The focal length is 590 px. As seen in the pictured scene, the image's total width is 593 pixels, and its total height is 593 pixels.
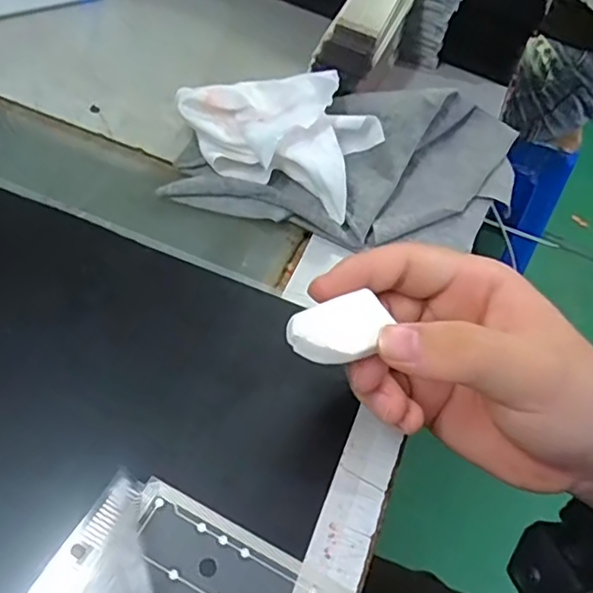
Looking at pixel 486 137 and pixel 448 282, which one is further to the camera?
pixel 486 137

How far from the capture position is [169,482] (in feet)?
0.761

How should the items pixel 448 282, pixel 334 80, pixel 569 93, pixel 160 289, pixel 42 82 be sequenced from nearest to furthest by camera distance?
pixel 448 282 < pixel 160 289 < pixel 334 80 < pixel 42 82 < pixel 569 93

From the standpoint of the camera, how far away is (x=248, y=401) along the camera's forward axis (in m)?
0.262

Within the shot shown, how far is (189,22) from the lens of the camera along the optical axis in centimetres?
45.7

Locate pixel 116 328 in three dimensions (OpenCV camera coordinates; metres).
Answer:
(-0.084, 0.015, 0.275)

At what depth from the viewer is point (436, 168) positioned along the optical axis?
1.256ft

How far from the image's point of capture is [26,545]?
212 millimetres

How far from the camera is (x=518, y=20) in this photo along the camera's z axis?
429mm

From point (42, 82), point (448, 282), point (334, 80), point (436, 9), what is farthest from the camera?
point (436, 9)

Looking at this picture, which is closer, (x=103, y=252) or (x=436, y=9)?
(x=103, y=252)

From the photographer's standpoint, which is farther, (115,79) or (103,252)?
(115,79)

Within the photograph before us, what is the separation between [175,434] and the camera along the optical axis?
24.7 cm

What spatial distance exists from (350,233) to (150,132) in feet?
0.470

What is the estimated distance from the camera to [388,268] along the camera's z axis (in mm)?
229

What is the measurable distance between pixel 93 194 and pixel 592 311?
5.763 ft

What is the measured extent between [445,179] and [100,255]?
0.216 m

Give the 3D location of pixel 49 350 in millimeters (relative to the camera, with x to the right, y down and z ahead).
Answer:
(-112, 25, 266)

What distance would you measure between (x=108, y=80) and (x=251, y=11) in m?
0.151

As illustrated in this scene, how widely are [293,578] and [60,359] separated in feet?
0.451

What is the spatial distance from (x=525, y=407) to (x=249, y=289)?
147 mm

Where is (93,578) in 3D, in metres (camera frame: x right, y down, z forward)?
(-0.071, 0.099, 0.207)

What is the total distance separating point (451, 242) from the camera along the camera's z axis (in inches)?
13.63
